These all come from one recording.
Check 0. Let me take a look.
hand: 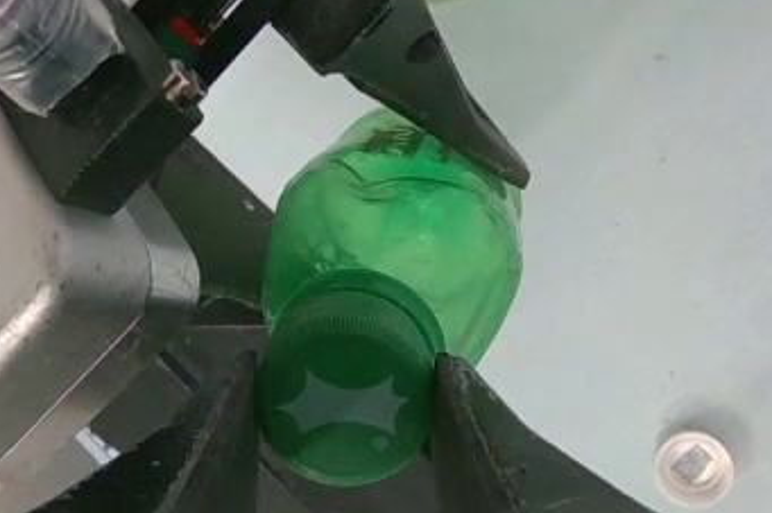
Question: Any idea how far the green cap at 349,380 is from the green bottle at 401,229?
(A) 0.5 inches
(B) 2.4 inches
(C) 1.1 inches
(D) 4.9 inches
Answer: B

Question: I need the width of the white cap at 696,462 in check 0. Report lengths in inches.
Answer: 1.3 inches

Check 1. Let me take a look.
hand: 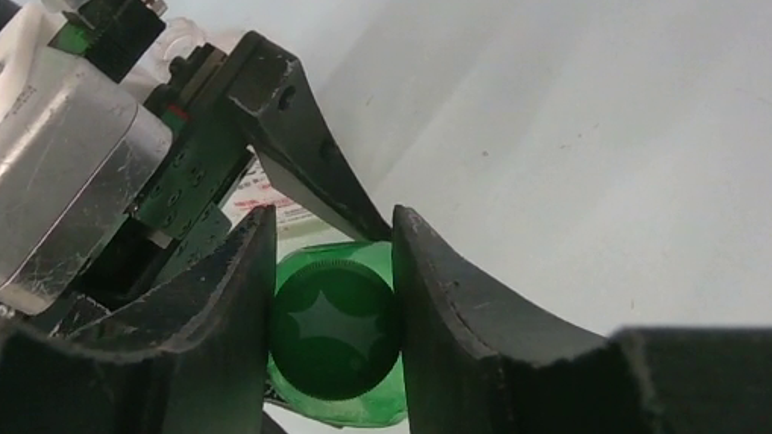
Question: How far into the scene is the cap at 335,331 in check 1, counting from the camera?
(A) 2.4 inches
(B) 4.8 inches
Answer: B

